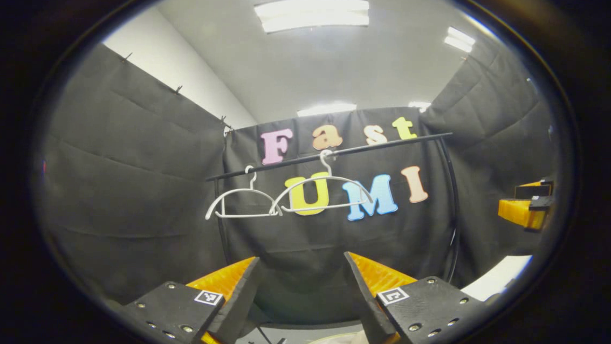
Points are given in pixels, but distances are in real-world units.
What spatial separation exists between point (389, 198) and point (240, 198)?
103.1cm

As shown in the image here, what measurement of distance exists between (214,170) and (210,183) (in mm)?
152

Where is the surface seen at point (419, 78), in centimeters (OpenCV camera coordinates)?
(178.4, -161.7, 184.1)

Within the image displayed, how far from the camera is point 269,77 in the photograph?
2.121 m

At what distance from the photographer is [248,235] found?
40.68 inches

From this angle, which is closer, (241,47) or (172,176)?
(172,176)

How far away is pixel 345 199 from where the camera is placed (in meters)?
1.107

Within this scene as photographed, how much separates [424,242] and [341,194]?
0.700 meters

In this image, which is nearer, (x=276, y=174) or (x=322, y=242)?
(x=322, y=242)

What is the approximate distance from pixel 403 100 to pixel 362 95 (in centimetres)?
75.3

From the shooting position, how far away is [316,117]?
4.801ft

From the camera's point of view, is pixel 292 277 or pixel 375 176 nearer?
pixel 292 277

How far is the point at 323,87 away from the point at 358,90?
575 millimetres

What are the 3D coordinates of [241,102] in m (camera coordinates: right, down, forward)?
(-1.087, -1.347, 2.584)

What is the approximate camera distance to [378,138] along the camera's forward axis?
123.3 cm

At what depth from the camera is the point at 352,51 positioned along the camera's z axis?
167.5cm

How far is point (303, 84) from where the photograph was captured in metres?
2.359

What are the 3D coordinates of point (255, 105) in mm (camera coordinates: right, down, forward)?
(-865, -1307, 2711)

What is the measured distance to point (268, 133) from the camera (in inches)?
56.99

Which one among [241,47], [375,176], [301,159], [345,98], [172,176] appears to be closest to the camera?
[301,159]

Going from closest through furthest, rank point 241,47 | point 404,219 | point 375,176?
point 404,219 → point 375,176 → point 241,47

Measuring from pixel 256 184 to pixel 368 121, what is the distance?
1074mm

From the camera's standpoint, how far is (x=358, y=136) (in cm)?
130.1
